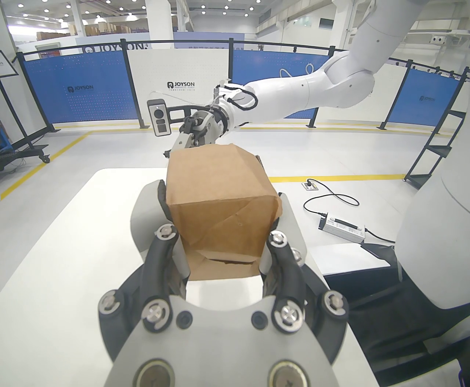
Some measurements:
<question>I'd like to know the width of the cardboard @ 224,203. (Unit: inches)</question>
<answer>~2.5 in</answer>
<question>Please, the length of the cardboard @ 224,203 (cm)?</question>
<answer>~10.0 cm</answer>
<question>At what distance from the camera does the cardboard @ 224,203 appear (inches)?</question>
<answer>~3.9 in</answer>
